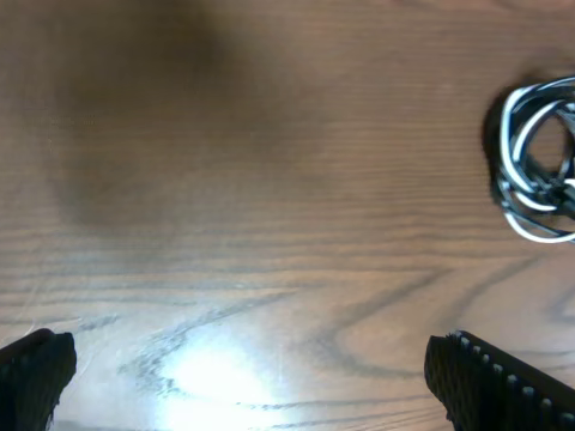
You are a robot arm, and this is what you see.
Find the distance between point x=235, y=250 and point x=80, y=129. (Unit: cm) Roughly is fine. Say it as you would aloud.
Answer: eleven centimetres
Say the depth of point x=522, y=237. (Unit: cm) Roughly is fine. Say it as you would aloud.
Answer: thirty-one centimetres
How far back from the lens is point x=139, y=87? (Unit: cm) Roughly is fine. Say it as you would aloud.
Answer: twenty-one centimetres
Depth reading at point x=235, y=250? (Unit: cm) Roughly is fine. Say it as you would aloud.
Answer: twenty-three centimetres
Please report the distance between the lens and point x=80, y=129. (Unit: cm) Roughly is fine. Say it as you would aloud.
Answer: twenty centimetres
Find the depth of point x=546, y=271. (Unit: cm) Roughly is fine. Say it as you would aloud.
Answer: thirty-one centimetres
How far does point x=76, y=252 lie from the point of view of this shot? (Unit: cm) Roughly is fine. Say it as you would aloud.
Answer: twenty centimetres
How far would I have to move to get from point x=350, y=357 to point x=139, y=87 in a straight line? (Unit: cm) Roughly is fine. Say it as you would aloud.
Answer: twenty-one centimetres
